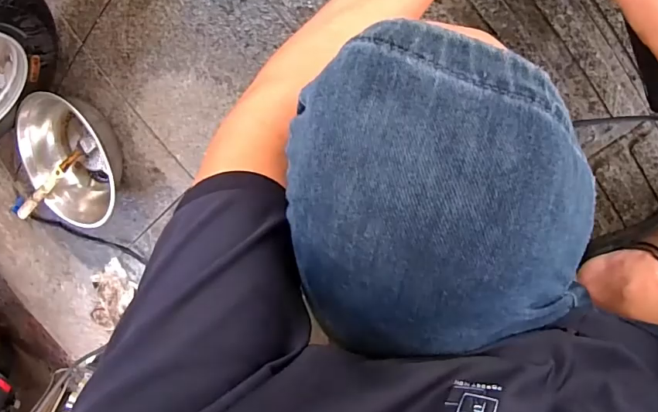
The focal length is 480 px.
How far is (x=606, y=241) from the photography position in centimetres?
59.3

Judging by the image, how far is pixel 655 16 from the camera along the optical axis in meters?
0.295

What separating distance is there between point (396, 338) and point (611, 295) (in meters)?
0.455

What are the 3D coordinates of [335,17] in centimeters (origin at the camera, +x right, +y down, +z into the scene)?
(0.3, -13.3, 32.0)

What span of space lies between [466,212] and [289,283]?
5.06 inches

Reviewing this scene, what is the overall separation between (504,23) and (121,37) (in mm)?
548

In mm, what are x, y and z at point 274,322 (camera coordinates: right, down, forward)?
(-27, 57, 228)

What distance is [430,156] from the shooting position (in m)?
0.142

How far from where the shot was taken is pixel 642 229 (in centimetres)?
55.0

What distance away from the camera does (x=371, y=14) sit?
31.6cm

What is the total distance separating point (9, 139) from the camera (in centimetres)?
86.0

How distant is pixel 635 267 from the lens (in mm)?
507

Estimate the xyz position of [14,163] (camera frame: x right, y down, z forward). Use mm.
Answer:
(-710, -65, 898)

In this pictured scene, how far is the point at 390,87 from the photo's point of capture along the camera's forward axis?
0.155 m

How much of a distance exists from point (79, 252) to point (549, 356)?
39.83 inches

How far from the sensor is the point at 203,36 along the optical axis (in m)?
0.611

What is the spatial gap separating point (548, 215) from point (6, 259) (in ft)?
4.256
